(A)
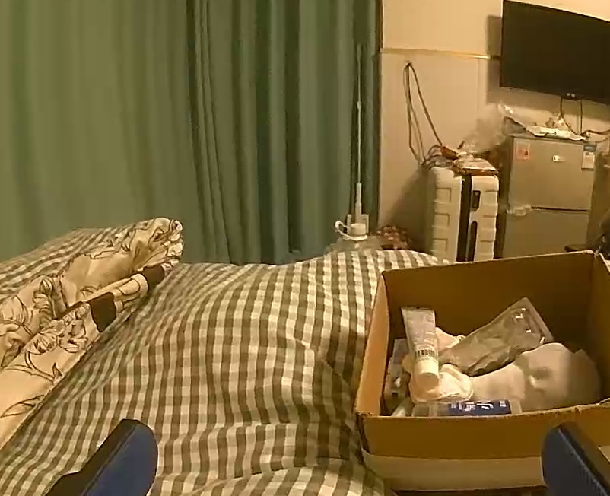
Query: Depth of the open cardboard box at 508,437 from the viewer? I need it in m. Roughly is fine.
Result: Roughly 0.3 m.
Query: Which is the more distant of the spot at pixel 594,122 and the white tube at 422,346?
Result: The spot at pixel 594,122.
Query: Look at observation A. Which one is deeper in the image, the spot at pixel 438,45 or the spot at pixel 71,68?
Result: The spot at pixel 438,45.
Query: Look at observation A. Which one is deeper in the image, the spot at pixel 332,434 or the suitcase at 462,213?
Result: The suitcase at 462,213.
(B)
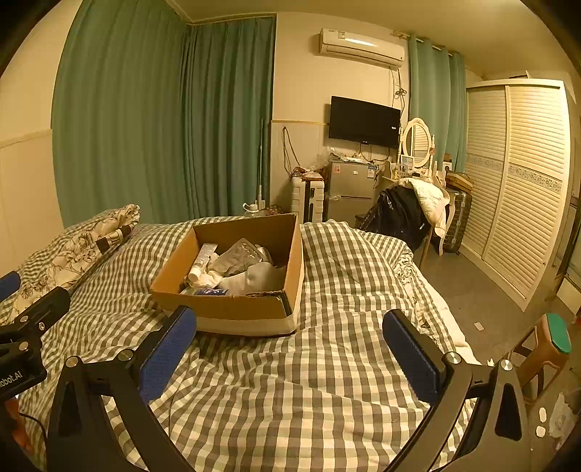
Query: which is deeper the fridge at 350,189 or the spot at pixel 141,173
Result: The fridge at 350,189.
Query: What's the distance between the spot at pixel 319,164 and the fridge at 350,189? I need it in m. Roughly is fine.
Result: Roughly 0.5 m.
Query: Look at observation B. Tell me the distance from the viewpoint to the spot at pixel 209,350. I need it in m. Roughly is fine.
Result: Roughly 0.3 m.
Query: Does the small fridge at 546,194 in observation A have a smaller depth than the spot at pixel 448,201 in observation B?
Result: No.
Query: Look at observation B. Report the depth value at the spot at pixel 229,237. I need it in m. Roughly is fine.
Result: Roughly 0.4 m.
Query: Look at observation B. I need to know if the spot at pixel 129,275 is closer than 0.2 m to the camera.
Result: No.
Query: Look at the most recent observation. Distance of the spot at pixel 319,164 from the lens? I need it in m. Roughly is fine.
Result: Roughly 2.1 m.
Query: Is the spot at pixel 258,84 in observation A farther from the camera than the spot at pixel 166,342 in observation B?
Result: Yes.
